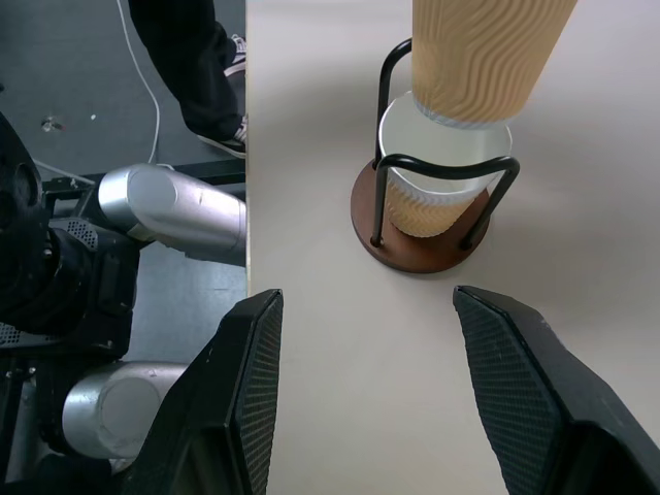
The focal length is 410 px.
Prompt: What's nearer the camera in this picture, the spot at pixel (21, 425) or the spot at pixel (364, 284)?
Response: spot at pixel (364, 284)

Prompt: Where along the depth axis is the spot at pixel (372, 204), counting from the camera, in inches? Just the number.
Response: 12.4

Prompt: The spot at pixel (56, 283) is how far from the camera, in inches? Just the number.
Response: 13.6

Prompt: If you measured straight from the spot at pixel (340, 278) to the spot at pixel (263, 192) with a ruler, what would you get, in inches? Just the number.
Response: 3.8

